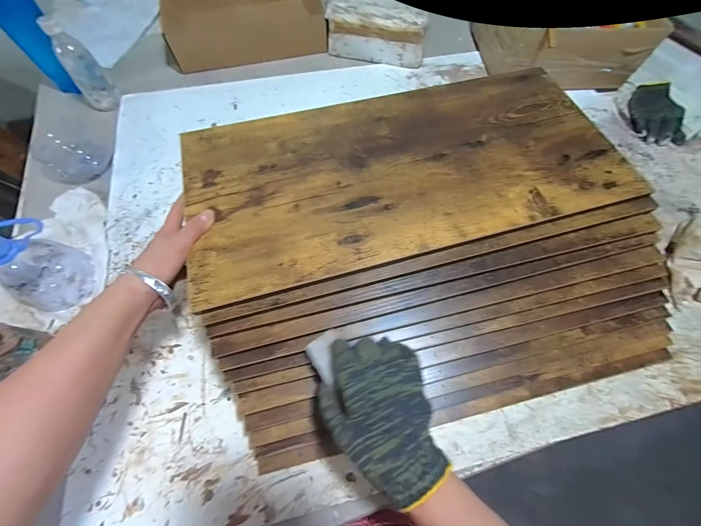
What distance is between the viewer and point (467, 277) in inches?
14.27

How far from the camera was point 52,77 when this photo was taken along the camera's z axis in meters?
0.66

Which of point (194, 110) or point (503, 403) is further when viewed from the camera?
point (194, 110)

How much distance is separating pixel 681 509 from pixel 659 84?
4.481 ft

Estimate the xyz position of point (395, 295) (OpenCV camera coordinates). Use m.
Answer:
(0.054, 0.039, 0.357)

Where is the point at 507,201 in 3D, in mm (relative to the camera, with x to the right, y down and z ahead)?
(200, -79, 378)

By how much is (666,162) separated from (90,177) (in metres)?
1.18

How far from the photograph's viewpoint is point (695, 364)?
0.43 metres

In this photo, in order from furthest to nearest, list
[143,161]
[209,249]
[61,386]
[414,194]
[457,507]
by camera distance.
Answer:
[143,161] > [414,194] > [209,249] > [457,507] > [61,386]

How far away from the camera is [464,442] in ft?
1.28

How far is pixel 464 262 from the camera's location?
1.217ft

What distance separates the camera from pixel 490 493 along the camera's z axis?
1.10 meters

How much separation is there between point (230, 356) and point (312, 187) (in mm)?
227

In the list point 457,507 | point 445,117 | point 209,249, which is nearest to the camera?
point 457,507

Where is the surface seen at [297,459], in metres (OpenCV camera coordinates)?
(-0.067, 0.247, 0.374)

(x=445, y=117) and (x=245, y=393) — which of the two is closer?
(x=245, y=393)

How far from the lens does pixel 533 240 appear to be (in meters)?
0.38

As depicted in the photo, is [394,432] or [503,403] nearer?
[394,432]

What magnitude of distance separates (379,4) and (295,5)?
26.7cm

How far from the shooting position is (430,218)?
0.36 metres

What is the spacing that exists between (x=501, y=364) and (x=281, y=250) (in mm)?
320

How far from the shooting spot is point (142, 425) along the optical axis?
1.301ft

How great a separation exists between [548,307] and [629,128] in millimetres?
591
